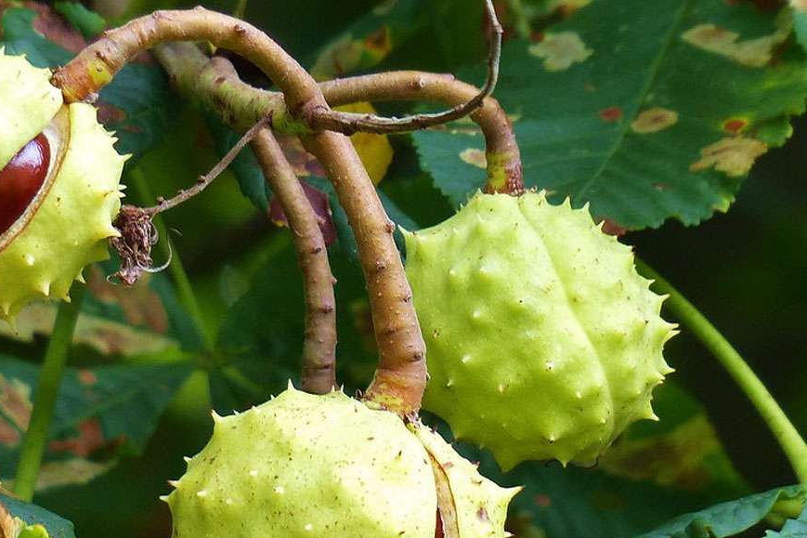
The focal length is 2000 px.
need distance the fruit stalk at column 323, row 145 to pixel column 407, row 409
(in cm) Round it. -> 5cm
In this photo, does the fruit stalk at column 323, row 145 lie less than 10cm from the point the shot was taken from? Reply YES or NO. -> NO
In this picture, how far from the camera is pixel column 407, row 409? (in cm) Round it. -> 32cm
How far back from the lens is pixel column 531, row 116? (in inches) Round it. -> 17in
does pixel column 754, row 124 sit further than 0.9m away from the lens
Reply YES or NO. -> NO
